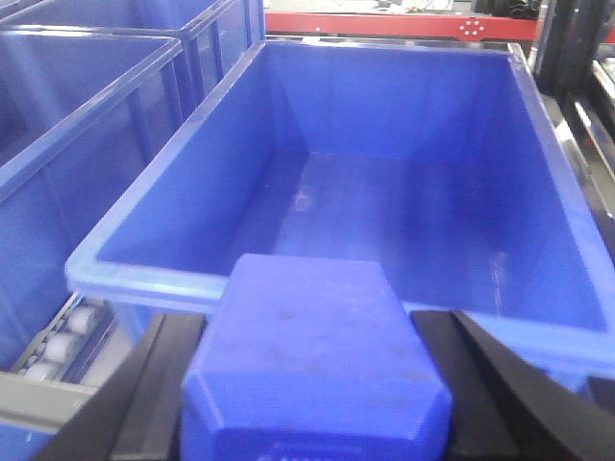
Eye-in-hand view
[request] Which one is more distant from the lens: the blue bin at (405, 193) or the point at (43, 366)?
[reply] the blue bin at (405, 193)
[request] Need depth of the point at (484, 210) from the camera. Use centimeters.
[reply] about 61.6 cm
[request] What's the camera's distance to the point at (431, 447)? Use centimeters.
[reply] about 6.7 cm
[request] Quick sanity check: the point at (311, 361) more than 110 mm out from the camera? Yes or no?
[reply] no
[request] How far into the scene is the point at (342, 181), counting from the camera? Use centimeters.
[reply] about 68.0 cm
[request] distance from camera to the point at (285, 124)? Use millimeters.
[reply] about 727 mm
